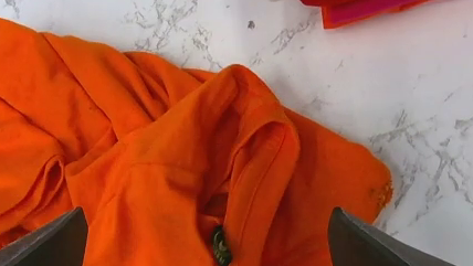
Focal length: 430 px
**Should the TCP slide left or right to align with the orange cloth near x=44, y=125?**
Left.

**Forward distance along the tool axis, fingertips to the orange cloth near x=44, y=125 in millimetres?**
Approximately 148 mm.

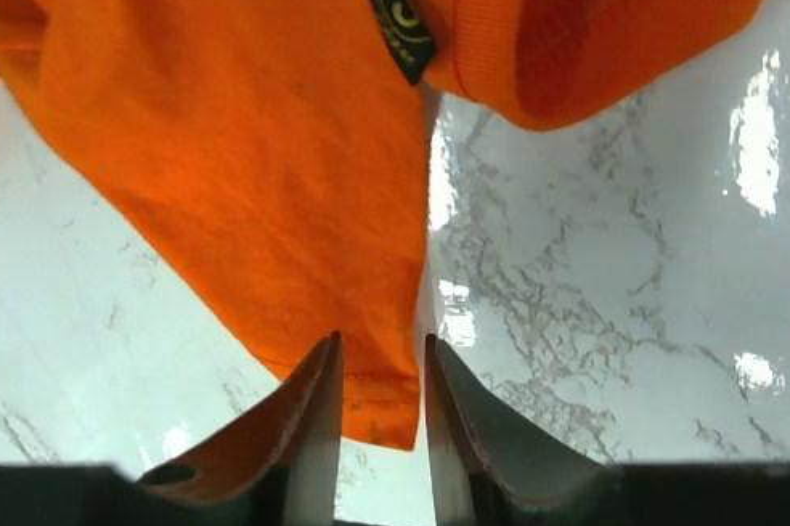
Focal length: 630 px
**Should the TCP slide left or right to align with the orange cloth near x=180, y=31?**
Left.

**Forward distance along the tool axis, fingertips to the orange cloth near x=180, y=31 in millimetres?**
Approximately 45 mm.

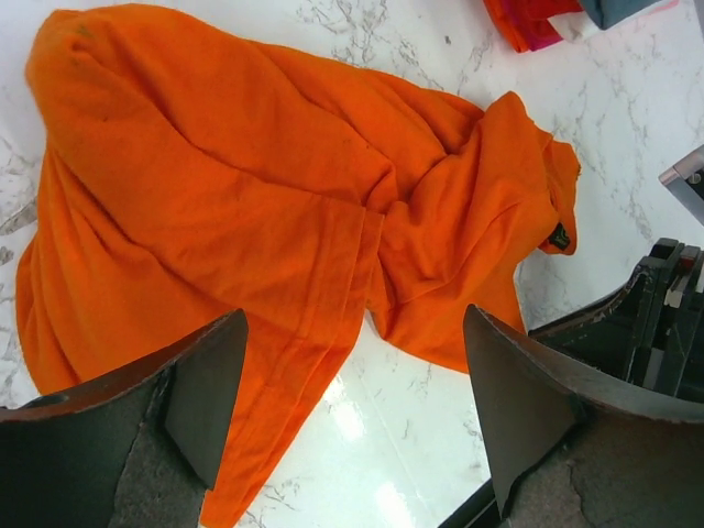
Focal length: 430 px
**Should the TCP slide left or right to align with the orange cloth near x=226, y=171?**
Left.

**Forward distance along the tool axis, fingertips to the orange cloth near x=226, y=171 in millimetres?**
Approximately 95 mm.

